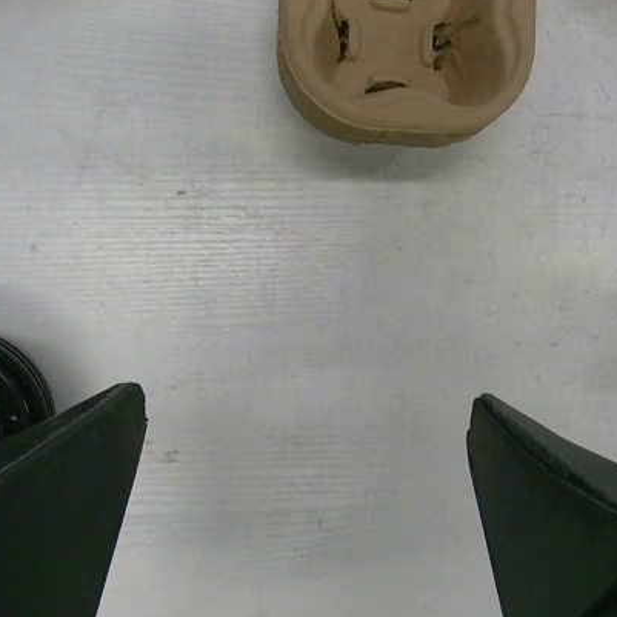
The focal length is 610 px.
To slide the carrier to the horizontal centre of the photo, which way should it move, right or left?
left
To back off from the carrier, should the gripper head right or left in the camera's view?
left
